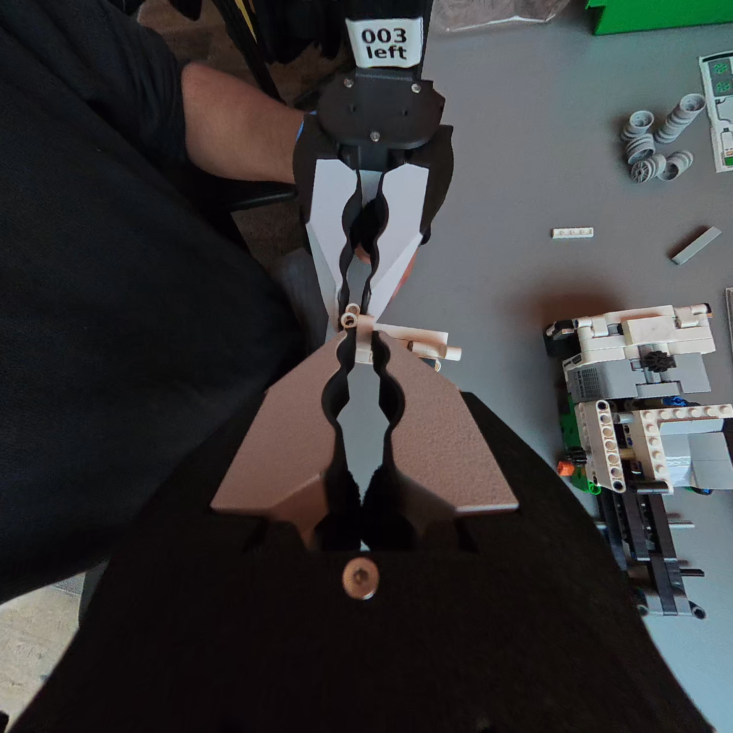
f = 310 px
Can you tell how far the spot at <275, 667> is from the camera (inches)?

1.6

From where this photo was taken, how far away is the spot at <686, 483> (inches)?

7.5

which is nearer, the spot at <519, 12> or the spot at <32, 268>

spot at <32, 268>

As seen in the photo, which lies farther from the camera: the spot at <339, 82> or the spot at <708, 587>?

spot at <708, 587>

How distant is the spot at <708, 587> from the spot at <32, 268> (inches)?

19.8

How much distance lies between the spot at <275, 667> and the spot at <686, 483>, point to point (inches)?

10.2

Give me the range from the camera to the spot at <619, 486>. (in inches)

7.4

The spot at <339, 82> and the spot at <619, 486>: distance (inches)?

11.6

